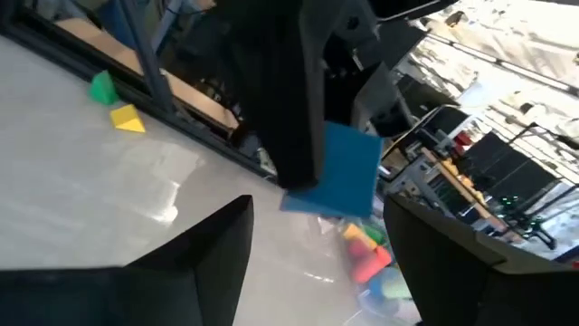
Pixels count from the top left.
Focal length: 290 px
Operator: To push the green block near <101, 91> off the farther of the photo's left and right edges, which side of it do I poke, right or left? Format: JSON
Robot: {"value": "left"}
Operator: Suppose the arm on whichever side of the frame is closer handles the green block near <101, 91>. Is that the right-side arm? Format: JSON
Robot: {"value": "no"}
